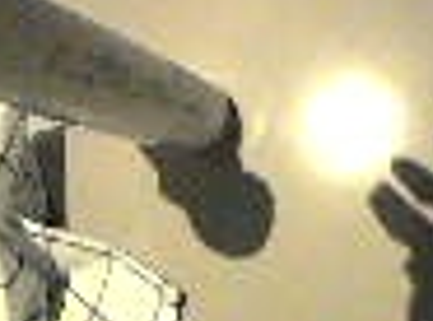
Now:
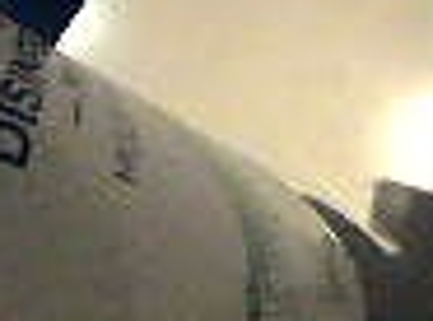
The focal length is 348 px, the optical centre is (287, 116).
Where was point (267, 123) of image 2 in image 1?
hidden
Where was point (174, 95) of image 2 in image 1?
hidden
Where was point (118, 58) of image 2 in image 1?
hidden
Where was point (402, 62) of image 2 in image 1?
[159, 3]
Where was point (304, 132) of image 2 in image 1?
hidden
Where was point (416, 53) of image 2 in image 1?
out of view
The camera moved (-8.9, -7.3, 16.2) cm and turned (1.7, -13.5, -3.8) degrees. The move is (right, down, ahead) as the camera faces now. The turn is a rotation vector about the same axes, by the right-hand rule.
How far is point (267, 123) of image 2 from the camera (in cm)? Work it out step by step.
Match in image 1: hidden, so can't triangulate
Depth by eye ≈ 18.8 cm
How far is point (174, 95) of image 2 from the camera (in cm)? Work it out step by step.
Match in image 1: hidden, so can't triangulate
Depth by eye ≈ 24.8 cm
